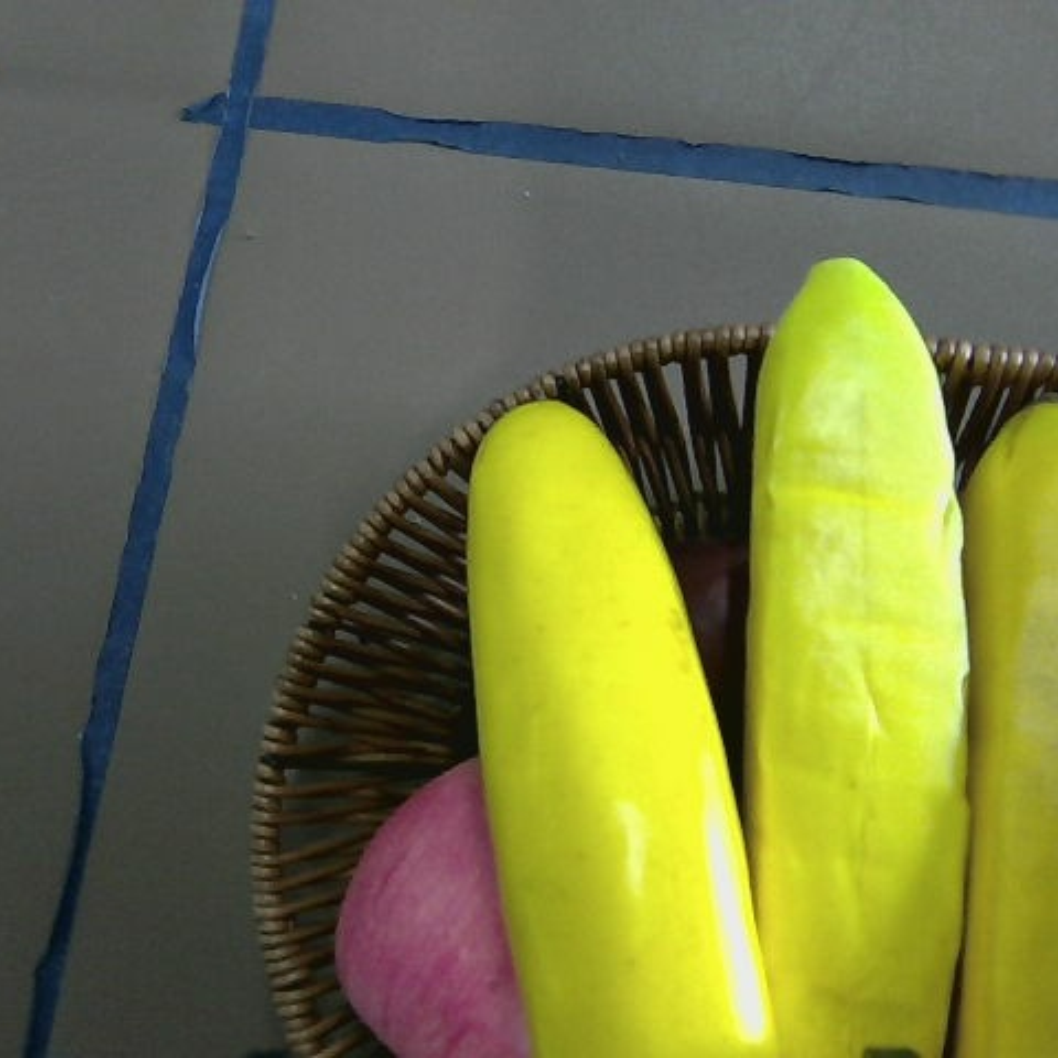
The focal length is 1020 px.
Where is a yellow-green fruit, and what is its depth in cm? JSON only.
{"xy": [616, 827], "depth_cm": 16.0}
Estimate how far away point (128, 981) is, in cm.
28.8
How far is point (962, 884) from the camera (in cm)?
15.8
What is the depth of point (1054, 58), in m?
0.263
